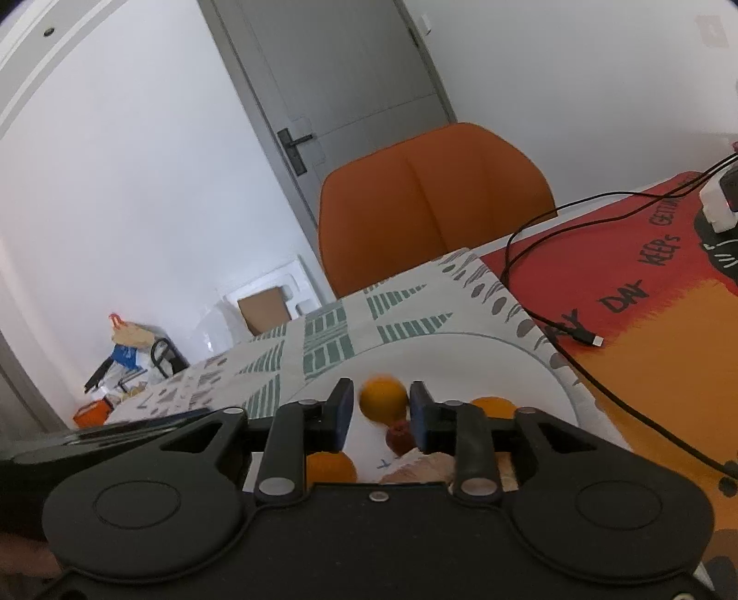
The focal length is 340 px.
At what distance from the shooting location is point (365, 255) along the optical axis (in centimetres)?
64.5

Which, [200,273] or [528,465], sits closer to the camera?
[528,465]

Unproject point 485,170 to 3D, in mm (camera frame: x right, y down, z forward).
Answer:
(216, -274, 641)

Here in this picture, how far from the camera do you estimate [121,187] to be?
1.357 m

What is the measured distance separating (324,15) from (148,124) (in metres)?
1.011

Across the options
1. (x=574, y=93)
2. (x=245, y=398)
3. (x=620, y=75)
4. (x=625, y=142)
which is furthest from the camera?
(x=574, y=93)

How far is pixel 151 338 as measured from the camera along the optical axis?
1.591 metres

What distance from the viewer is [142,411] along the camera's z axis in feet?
1.401

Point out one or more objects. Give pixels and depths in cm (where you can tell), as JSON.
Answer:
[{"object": "red mat", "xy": [623, 259], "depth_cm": 29.3}, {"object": "black cable", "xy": [587, 338]}, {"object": "orange chair", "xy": [434, 199], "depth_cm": 68.5}, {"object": "plate", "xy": [531, 365], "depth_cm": 18.5}, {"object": "dark red fruit", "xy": [399, 436], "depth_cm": 20.1}]

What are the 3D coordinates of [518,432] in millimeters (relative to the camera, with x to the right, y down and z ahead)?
(36, 33, 79)

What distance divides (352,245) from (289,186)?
1.036 meters

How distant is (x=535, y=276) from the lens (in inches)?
13.31

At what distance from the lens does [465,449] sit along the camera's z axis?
0.071m

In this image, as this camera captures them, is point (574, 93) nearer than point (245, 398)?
No

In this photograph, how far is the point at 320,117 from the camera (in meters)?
1.393

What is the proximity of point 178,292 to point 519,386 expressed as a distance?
186.4 centimetres

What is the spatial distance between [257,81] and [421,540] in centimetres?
172.3

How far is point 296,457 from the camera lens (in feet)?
0.219
